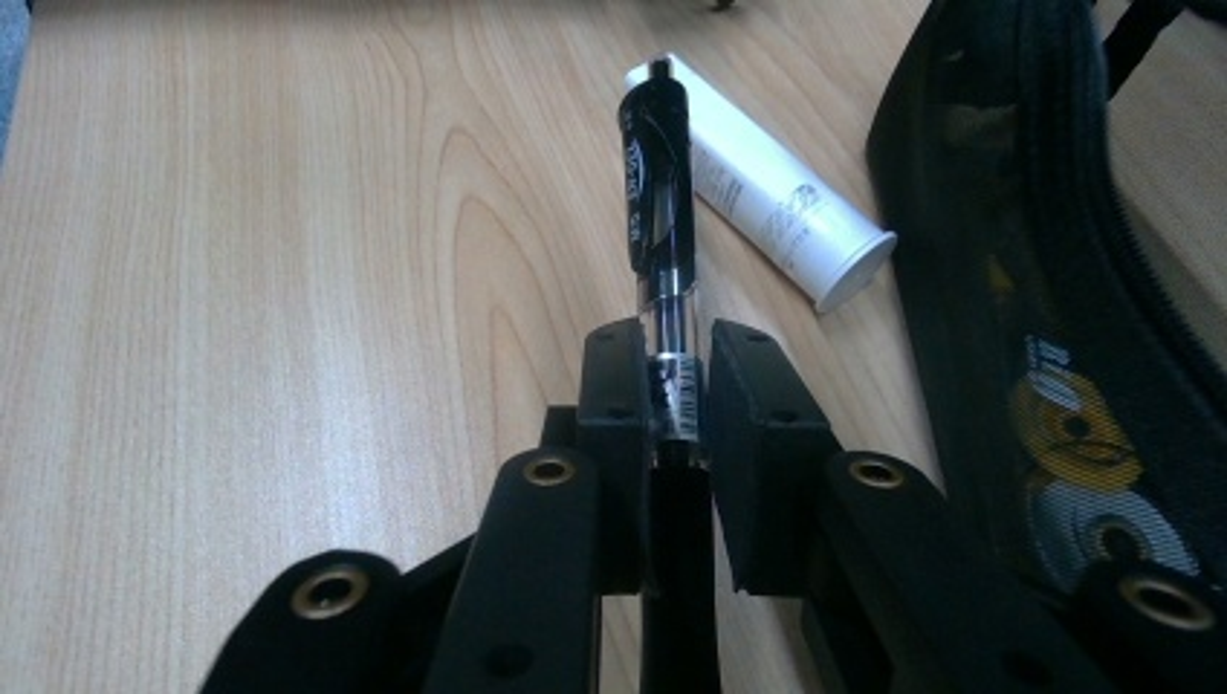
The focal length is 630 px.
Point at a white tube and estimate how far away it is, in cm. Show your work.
Pixel: (829, 247)
Edges: (728, 219), (786, 148)
Size in pixels = sqrt((786 - 728)^2 + (219 - 148)^2) = 92 px
Actual size: about 2.4 cm
Depth = focal length * actual size / size in pixels = 630 * 2.4 / 92 = 16.4 cm
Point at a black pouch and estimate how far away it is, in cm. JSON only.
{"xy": [1066, 328], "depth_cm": 9.8}
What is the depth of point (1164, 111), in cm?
22.5
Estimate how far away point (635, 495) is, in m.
0.08
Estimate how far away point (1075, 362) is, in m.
0.10
